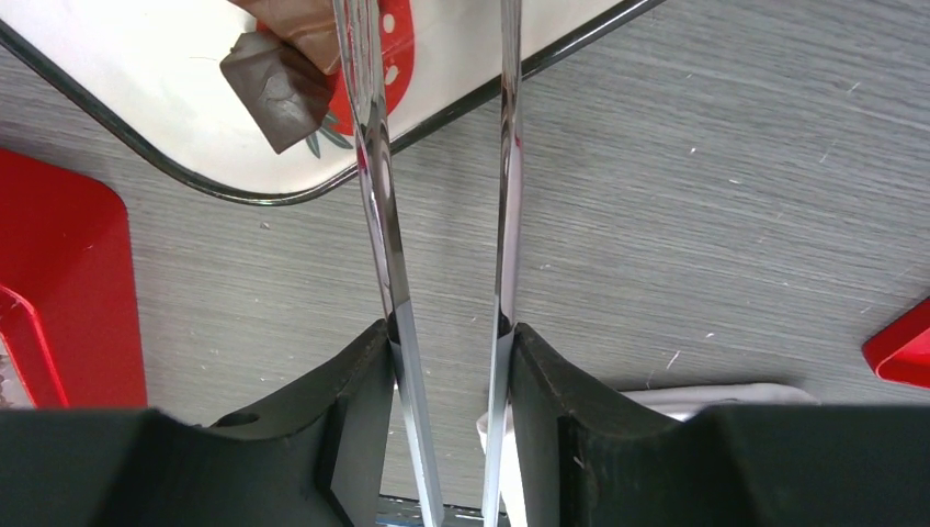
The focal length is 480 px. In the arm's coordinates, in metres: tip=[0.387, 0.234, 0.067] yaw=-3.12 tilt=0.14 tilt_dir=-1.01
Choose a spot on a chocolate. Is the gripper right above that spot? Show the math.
Chocolate: at (272, 76)
Spot straight below the gripper: (460, 224)
Gap right in the image ≈ -0.047 m
Gap up in the image ≈ 0.069 m
Image right, in the arm's axes = (cos(yaw), sin(yaw)) = (cos(-3.12), sin(-3.12)) = (-1.000, -0.022)
Image up, in the arm's axes = (-sin(yaw), cos(yaw)) = (0.022, -1.000)
Move = gap right × image right + gap up × image up = -0.047 × (-1.000, -0.022) + 0.069 × (0.022, -1.000) = (0.049, -0.068) m
Goal = tip + move = (0.387, 0.234) + (0.049, -0.068) = (0.436, 0.166) m
Length of the move = √(0.049² + (-0.068)²) = 0.084 m
Lined up (within 0.02 m)? 0.084 ≥ 0.02, so no
